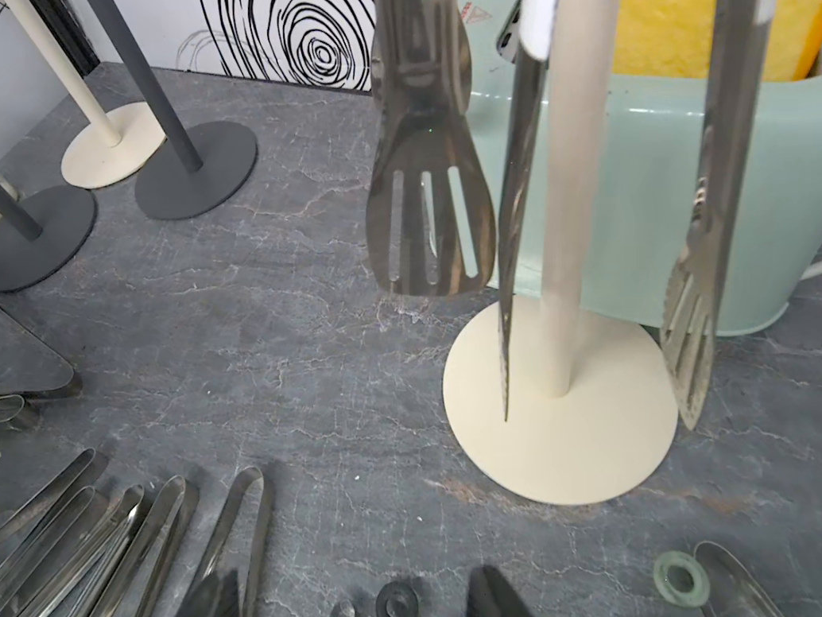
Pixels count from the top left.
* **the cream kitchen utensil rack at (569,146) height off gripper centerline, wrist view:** Up by 45 mm
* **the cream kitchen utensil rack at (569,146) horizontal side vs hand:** Right
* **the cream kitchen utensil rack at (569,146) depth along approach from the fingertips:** 132 mm
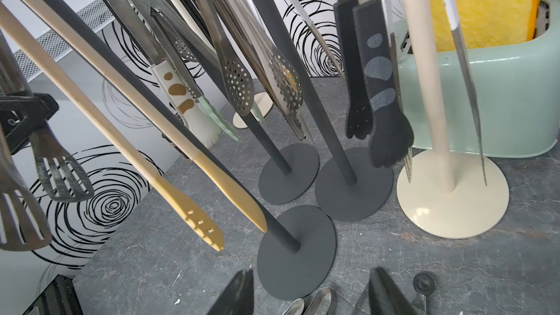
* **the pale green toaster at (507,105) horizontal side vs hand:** Right
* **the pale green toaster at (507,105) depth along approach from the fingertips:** 216 mm
